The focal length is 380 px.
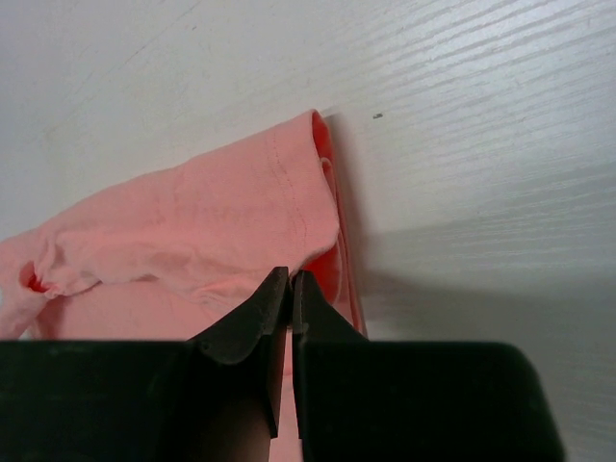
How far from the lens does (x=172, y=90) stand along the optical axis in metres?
0.226

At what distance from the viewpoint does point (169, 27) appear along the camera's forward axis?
214 millimetres

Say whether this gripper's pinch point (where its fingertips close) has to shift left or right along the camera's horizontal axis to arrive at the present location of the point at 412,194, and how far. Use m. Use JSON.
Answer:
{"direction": "right", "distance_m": 0.047}

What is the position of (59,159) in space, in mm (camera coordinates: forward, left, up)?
(361, 241, 75)

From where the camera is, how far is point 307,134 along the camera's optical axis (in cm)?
15.7

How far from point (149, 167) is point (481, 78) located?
21.9 cm

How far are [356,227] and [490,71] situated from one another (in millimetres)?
78

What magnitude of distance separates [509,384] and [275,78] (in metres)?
0.171

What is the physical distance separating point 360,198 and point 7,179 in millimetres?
527

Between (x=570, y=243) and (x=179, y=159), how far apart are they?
0.210 meters

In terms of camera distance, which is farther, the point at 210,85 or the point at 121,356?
the point at 210,85

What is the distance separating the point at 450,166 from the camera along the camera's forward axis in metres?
0.137

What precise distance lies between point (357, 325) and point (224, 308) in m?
0.081

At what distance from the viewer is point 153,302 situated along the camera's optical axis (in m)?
0.272

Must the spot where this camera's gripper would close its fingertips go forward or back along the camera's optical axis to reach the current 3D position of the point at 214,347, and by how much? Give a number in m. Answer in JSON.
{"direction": "back", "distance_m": 0.076}

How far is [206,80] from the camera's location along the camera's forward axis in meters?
0.206

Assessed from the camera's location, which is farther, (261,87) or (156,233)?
(156,233)

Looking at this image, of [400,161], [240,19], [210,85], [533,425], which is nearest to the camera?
[533,425]

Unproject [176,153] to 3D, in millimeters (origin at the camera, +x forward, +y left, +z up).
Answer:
(238, 83, 53)

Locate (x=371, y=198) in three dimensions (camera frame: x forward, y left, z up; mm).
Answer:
(160, -27, 16)

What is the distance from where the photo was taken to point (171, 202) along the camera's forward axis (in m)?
0.222

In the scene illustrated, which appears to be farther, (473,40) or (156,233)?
(156,233)

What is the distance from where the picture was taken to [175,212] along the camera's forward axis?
8.75 inches

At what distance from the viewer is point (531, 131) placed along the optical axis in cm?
11.9

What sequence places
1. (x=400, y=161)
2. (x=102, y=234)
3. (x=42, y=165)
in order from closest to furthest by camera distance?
(x=400, y=161)
(x=102, y=234)
(x=42, y=165)

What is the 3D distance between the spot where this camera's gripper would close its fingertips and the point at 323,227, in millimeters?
29

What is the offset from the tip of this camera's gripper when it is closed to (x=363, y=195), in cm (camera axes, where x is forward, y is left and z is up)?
(1.3, -3.0, 3.4)
